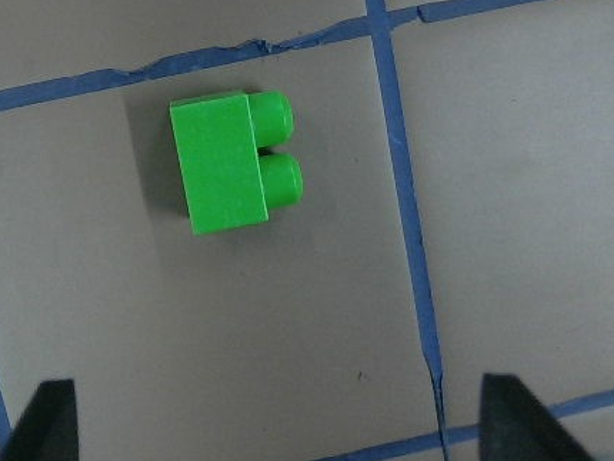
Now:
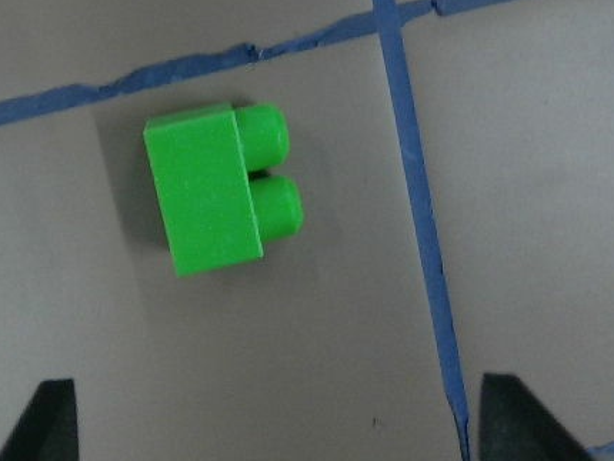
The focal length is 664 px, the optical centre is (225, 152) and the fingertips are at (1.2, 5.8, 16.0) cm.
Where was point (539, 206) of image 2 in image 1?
[506, 189]
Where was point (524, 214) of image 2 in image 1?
[493, 196]
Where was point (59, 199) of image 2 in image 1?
[90, 168]
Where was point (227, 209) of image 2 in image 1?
[238, 179]
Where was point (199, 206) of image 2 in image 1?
[214, 175]
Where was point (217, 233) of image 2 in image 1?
[229, 199]
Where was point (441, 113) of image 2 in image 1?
[424, 106]
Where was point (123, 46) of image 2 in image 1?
[150, 38]
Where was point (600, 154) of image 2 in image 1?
[560, 147]
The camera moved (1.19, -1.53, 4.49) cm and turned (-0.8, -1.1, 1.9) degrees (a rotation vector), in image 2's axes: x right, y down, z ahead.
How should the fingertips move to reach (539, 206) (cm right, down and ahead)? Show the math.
Match in image 1: (506, 189)
Lens distortion: small
Corrected for the turn = (506, 189) rotated by (0.8, 1.1, -1.9) degrees = (522, 170)
Parallax in y = 170 − 206 = -36 px
Pixels from centre = 170 − 152 = 18 px
Depth = (focal length × move down − pixels from centre × move ahead) ÷ parallax = (664 × (-1.53) − 18 × 4.49) ÷ (-36) = (-1015.92 − 80.82) ÷ (-36) = -1096.74 ÷ (-36) = 30.5 cm
Right of the camera = (x − centre x) × depth ÷ focal length = (539 − 225) × 30.5 ÷ 664 = 14.4 cm
Down from the camera = (y − centre y) × depth ÷ focal length = (206 − 152) × 30.5 ÷ 664 = 2.5 cm
From the fingertips = (right, down, depth) − fingertips = (14.4, 2.5, 30.5) − (1.2, 5.8, 16.0) = (13.2, -3.3, 14.5) cm
If I closed now, would that point be between the fingertips? no
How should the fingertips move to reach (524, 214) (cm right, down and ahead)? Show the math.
Match in image 1: (493, 196)
Lens distortion: small
Corrected for the turn = (493, 196) rotated by (0.8, 1.1, -1.9) degrees = (509, 178)
Parallax in y = 178 − 214 = -36 px
Pixels from centre = 178 − 152 = 26 px
Depth = (focal length × move down − pixels from centre × move ahead) ÷ parallax = (664 × (-1.53) − 26 × 4.49) ÷ (-36) = (-1015.92 − 116.74) ÷ (-36) = -1132.66 ÷ (-36) = 31.5 cm
Right of the camera = (x − centre x) × depth ÷ focal length = (524 − 225) × 31.5 ÷ 664 = 14.2 cm
Down from the camera = (y − centre y) × depth ÷ focal length = (214 − 152) × 31.5 ÷ 664 = 2.9 cm
From the fingertips = (right, down, depth) − fingertips = (14.2, 2.9, 31.5) − (1.2, 5.8, 16.0) = (13.0, -2.9, 15.5) cm
If I closed now, would that point be between the fingertips? no
